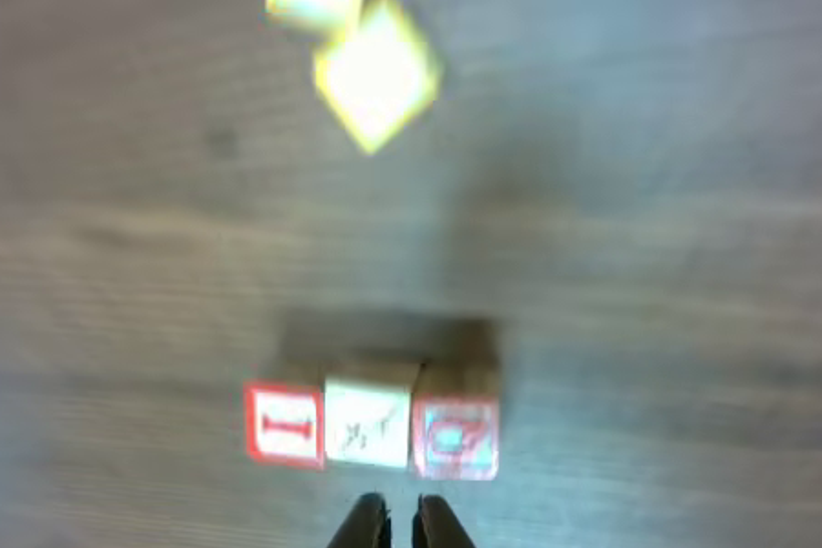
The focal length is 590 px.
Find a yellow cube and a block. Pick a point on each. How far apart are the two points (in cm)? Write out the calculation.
Yellow cube: pixel (377, 68), depth ≈ 17.7 cm
Block: pixel (284, 406), depth ≈ 21.5 cm
Difference in the image plane ≈ 11.3 cm
Depth difference = 21.5 - 17.7 = 3.8 cm
Total distance = √(difference in the image plane² + depth difference²) = √(11.3² + 3.8²) = 11.9 cm
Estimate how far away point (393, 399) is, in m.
0.21
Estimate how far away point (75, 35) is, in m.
0.22
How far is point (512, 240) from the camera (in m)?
0.21
